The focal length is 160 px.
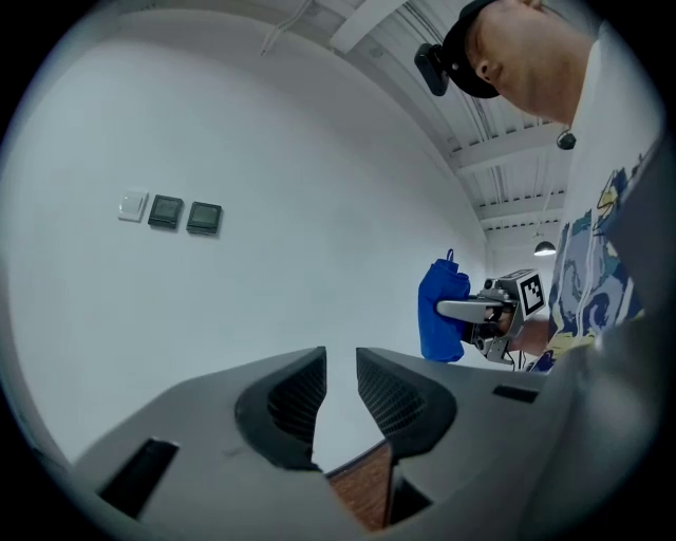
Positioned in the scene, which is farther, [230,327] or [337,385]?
[337,385]

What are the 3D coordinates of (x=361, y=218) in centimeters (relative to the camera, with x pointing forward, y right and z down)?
(69.9, 10.0, -23.3)

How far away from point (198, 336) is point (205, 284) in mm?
149

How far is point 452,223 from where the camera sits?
1.458 meters

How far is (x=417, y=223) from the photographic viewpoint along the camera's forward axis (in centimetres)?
99.4

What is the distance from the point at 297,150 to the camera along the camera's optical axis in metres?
0.538

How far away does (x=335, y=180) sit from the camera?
2.078 feet

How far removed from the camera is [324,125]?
0.615m

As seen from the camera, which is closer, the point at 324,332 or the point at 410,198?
the point at 324,332

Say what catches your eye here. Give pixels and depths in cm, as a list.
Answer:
- control panel (205, 218): 36.3 cm

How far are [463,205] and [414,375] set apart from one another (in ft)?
8.834

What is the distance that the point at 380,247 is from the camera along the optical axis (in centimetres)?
75.5

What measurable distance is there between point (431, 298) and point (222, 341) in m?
0.524

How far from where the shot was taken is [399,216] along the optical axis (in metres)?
0.876

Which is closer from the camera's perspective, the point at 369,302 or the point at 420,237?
the point at 369,302

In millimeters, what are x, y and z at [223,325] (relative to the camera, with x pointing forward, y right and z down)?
(383, -332, 162)

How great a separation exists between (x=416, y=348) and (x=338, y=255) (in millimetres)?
802

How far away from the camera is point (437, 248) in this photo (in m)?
1.159
